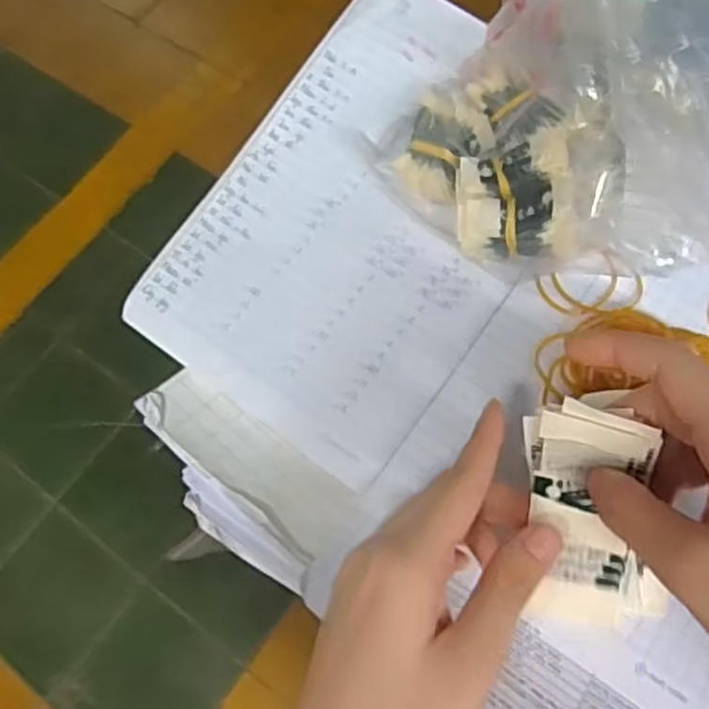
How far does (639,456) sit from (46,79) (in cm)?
143.7

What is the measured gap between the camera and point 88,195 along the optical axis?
129.2 centimetres

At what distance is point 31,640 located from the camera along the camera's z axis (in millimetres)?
1131

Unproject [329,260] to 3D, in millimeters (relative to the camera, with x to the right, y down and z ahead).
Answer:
(-13, -51, 398)

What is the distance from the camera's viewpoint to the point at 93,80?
1.522 metres

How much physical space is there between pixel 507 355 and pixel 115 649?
93.3cm

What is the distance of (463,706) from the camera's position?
24.6 centimetres

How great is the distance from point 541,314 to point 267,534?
0.168 m

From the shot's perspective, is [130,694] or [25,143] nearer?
[130,694]

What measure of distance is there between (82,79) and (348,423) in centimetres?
140.4

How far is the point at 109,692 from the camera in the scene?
109.2 cm

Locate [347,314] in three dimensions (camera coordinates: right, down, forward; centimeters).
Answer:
(-0.3, -2.1, 38.7)

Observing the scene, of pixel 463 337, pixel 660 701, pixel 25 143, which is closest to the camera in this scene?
pixel 660 701

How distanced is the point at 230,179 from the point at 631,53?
239 millimetres

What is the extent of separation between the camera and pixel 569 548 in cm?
28.3

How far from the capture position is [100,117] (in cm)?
142.2

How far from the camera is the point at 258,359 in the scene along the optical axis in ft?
1.265

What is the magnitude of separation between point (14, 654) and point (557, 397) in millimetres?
1039

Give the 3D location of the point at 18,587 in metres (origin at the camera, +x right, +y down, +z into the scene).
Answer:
(-0.488, 0.337, 1.140)

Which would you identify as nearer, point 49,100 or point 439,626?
point 439,626

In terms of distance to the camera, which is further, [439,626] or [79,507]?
[79,507]

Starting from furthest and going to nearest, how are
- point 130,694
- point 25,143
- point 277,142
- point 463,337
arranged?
point 25,143 > point 130,694 > point 277,142 > point 463,337

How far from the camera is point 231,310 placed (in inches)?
15.66
